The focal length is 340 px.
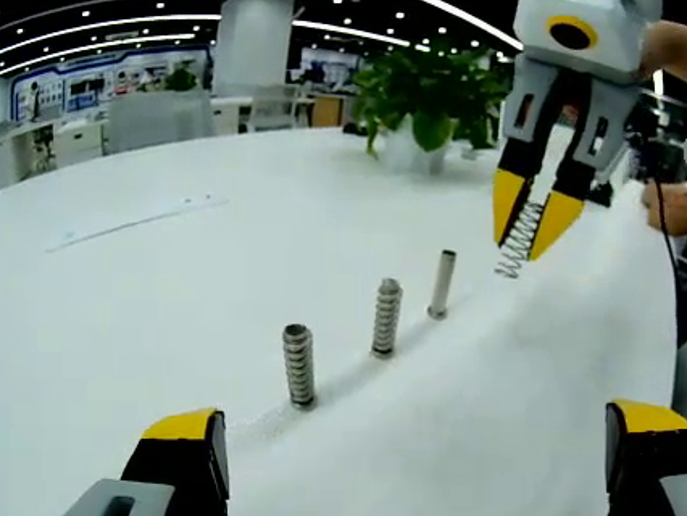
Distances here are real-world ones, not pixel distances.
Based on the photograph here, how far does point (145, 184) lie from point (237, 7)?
4877 millimetres

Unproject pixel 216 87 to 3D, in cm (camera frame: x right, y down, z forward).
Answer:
(-199.6, -246.3, 443.0)

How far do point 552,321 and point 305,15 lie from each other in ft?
21.05

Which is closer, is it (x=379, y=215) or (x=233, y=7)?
(x=379, y=215)

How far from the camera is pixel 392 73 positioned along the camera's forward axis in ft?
2.00

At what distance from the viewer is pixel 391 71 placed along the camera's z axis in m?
0.61

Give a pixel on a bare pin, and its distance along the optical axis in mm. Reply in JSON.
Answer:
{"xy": [442, 282], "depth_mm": 264}

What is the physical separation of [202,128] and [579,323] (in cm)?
140.3

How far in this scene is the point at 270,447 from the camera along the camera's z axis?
0.17 m

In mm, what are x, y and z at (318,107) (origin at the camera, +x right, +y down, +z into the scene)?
(-390, -1960, 4207)

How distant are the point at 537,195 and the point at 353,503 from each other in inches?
27.84

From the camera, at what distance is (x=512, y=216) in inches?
7.60

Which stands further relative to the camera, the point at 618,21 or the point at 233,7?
the point at 233,7

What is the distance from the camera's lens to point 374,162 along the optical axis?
0.77 meters

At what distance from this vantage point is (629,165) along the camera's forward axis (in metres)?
1.02

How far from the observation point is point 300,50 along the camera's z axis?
5.18 metres

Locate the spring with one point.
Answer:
[516, 239]

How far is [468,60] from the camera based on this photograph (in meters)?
0.55

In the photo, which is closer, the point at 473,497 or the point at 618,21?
the point at 618,21
